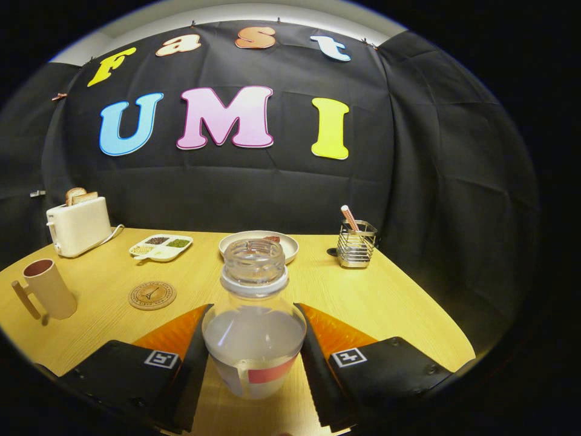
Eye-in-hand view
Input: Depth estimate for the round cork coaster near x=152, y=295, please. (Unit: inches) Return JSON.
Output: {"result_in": 10.0}
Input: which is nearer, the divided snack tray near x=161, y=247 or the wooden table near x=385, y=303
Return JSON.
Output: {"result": "wooden table"}
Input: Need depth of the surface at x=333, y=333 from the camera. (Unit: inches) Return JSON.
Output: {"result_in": 3.8}
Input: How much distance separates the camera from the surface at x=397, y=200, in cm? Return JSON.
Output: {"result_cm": 76.0}
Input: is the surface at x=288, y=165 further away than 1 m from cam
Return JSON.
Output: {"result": false}
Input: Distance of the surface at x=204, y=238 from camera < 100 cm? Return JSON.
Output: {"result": true}
